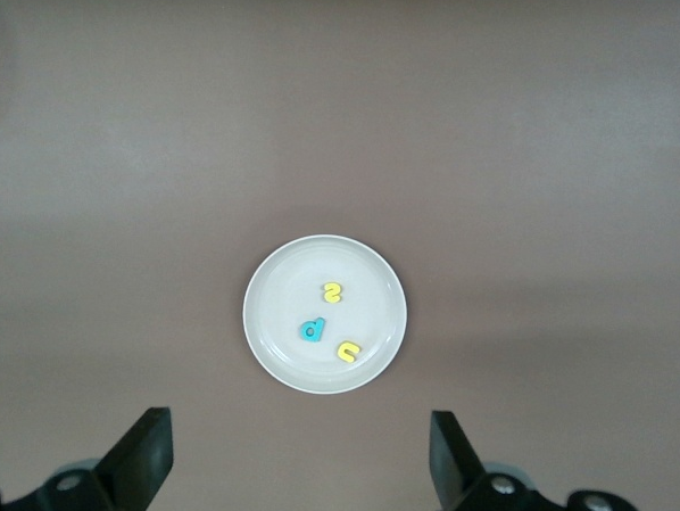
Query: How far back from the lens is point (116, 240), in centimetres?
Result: Roughly 54.4 centimetres.
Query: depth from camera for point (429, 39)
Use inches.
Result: Roughly 20.3 inches.
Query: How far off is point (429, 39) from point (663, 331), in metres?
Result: Roughly 0.463 metres.
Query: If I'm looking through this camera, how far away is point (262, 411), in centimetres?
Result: Roughly 56.9 centimetres.
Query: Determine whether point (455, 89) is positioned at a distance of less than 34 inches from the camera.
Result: Yes.
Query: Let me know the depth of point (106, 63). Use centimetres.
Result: Roughly 51.8 centimetres.
